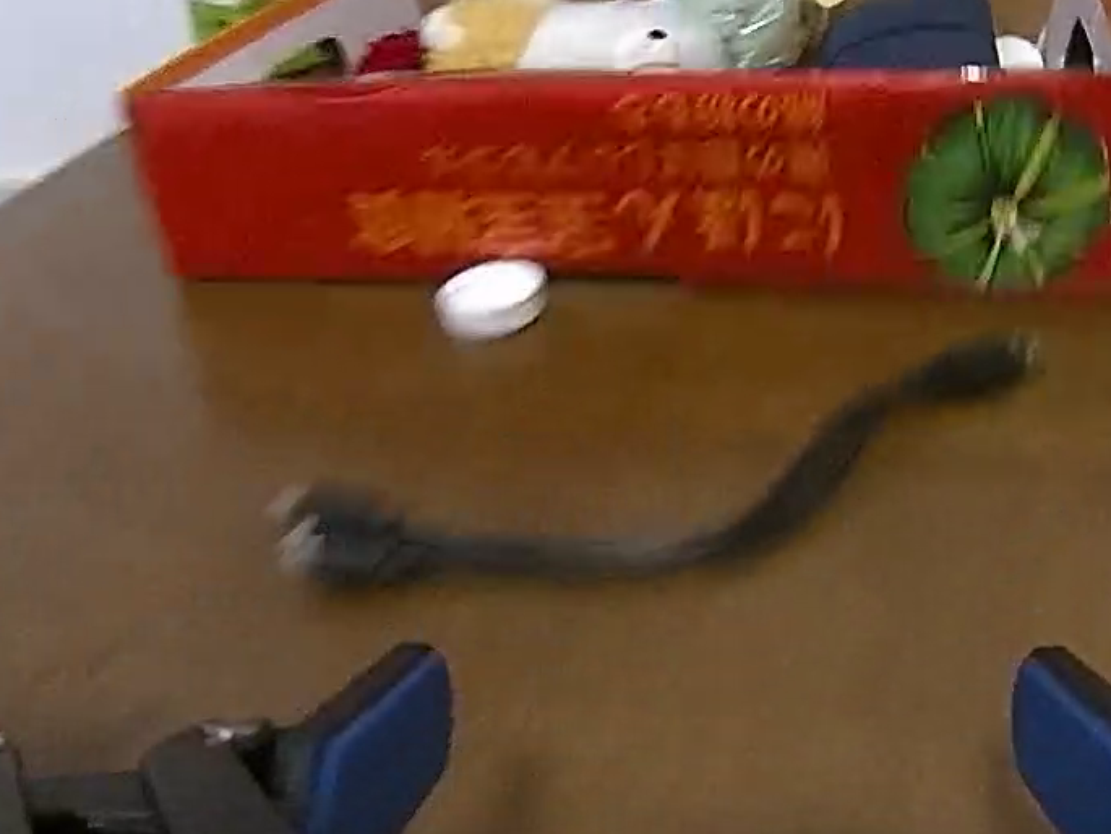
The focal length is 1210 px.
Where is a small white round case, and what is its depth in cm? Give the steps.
Location: (492, 300)
Opposite edges: (433, 312), (548, 289)
Span in pixels = √((548 - 433)² + (312 - 289)²) = 117 px
Actual span ≈ 3.5 cm
Distance = focal length · actual span / span in pixels = 1210 · 3.5 / 117 = 36.2 cm
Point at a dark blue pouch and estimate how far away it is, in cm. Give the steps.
Location: (910, 25)
Opposite edges: (826, 32), (993, 24)
Span in pixels = √((993 - 826)² + (32 - 24)²) = 167 px
Actual span ≈ 6.6 cm
Distance = focal length · actual span / span in pixels = 1210 · 6.6 / 167 = 47.8 cm
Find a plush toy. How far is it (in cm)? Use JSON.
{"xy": [552, 31], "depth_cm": 46.0}
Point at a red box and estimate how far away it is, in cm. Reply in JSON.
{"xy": [651, 202], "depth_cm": 34.7}
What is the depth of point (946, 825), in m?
0.195
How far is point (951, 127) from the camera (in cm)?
31.6
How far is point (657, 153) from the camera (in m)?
0.337
